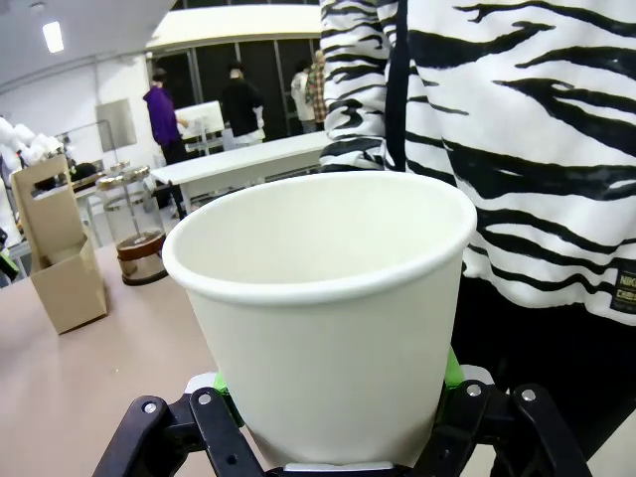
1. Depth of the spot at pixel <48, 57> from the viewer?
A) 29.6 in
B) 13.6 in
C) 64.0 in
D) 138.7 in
D)
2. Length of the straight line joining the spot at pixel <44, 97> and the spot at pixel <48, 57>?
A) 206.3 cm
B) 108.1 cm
B)
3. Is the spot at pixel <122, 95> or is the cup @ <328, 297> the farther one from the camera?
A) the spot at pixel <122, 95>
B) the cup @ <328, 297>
A)
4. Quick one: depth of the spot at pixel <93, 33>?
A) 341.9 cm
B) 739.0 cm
A)
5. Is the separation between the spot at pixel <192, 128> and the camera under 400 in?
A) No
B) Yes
B)
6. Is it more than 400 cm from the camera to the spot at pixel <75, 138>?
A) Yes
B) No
A)
